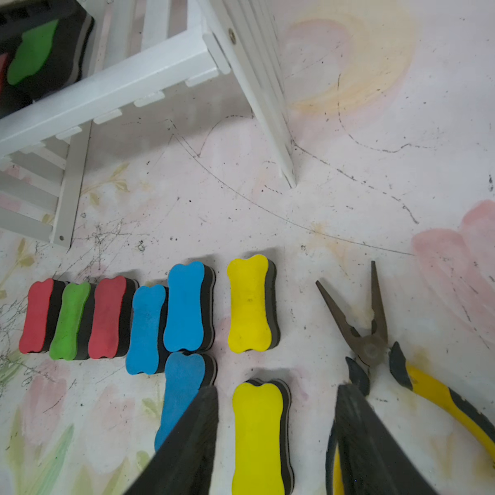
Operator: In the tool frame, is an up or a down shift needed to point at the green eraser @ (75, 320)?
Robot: Down.
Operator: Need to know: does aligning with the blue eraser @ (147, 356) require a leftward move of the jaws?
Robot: Yes.
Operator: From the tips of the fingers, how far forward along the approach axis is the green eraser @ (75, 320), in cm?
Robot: 14.8 cm.
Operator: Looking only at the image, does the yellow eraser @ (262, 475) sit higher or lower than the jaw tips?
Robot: Lower.
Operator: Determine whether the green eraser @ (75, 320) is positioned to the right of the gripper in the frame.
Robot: No.
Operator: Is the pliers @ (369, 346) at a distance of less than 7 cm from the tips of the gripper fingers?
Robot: No.
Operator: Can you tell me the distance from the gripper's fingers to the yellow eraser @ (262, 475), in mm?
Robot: 128 mm.
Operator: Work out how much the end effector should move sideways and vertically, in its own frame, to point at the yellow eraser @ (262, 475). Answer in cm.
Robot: 0.8 cm left, 12.3 cm down.
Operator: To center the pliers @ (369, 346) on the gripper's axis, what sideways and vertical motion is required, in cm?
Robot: 6.5 cm right, 5.8 cm down.
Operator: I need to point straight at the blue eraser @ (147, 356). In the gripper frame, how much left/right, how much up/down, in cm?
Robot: 11.0 cm left, 10.0 cm down.
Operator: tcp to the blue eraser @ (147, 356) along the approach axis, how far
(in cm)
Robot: 10.8 cm.
